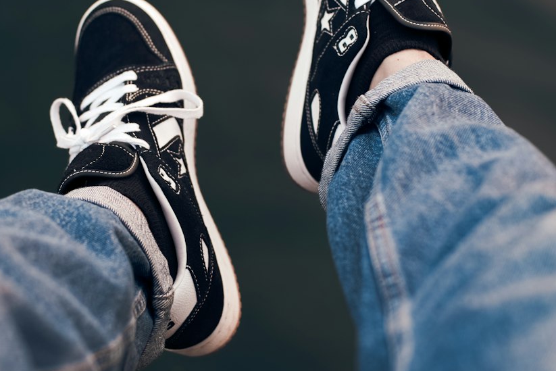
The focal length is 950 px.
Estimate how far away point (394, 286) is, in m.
0.419
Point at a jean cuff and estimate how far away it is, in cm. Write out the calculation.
Position in the image: (152, 257)
Opposite edges: (109, 186), (164, 350)
Apparent size = √((164 - 109)² + (350 - 186)²) = 173 px
Actual size ≈ 10.0 cm
Distance = focal length · actual size / apparent size = 950 · 10.0 / 173 = 54.9 cm
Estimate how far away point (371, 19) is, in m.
0.644
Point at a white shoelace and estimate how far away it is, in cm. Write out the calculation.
Position in the image: (115, 115)
Opposite edges: (53, 129), (200, 99)
Apparent size = √((200 - 53)² + (129 - 99)²) = 150 px
Actual size ≈ 10.8 cm
Distance = focal length · actual size / apparent size = 950 · 10.8 / 150 = 68.4 cm
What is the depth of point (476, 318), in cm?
37.7
